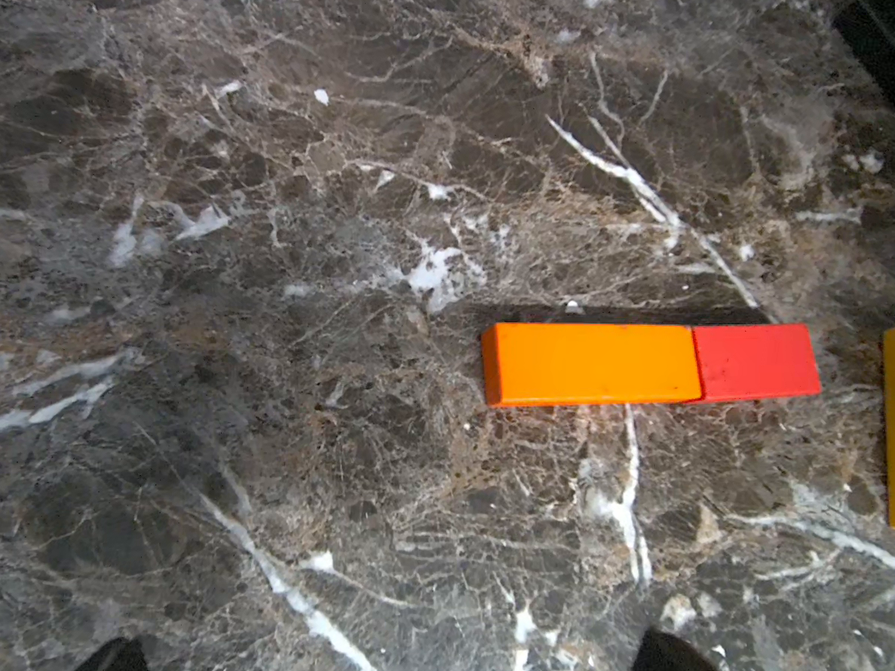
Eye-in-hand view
Give me the width of the orange block at <544, 362>, please. I need it in cm. Answer in JSON.
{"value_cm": 3.0}
distance camera the orange block at <544, 362>
I need it in cm. Answer in JSON.
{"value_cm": 19.5}
